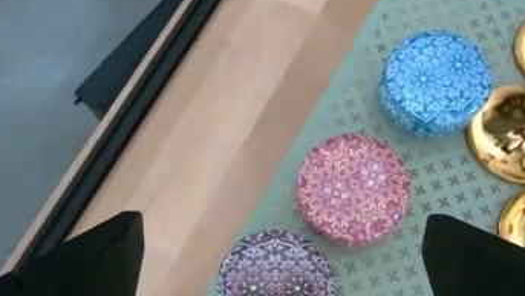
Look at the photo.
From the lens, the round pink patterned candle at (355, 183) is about 11 inches away.
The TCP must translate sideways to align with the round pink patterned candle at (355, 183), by 2 inches to the right.
